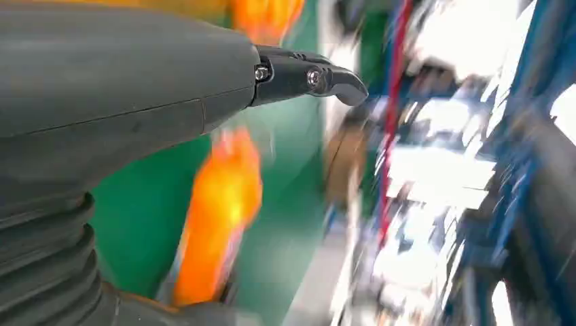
1. Which is at a greater distance from the camera, the spot at (227, 13) or the spot at (363, 66)?
The spot at (363, 66).
2. Could you tell me how far apart the spot at (227, 13) and the spot at (363, 66) really are? A rough figure will do.
About 2.1 m.
